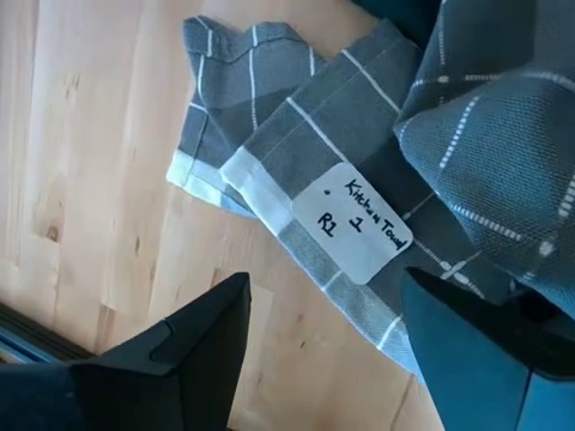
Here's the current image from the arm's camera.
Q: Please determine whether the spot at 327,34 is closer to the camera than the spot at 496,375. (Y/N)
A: N
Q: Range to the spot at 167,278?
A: 26.2 cm
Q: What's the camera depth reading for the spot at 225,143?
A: 21.7 cm
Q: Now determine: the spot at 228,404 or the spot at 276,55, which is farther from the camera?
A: the spot at 276,55
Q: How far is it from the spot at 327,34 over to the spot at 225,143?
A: 7.9 cm
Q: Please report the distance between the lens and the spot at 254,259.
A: 23.5 cm
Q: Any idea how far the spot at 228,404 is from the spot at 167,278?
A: 19.3 cm
